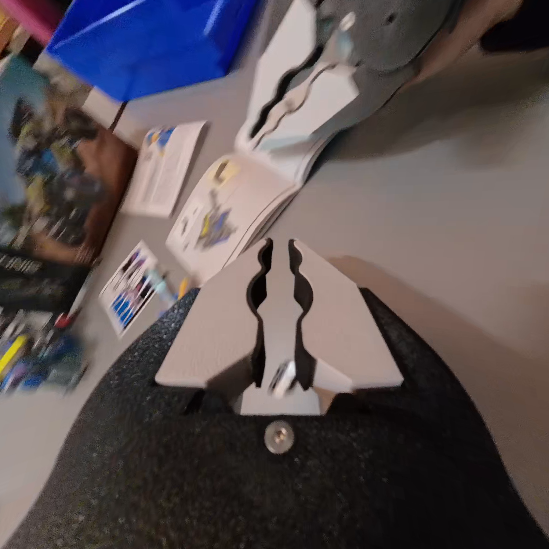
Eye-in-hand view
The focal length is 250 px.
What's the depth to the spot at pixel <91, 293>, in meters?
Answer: Approximately 0.324 meters.
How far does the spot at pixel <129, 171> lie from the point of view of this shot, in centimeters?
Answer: Roughly 35.9 centimeters from the viewpoint.
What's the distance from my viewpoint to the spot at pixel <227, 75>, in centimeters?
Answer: That's 33.3 centimeters.
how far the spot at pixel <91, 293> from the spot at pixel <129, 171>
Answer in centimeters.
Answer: Around 17.9 centimeters, point to point.
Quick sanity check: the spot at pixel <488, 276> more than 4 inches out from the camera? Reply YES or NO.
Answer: YES
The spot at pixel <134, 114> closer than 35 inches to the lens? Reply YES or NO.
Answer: YES
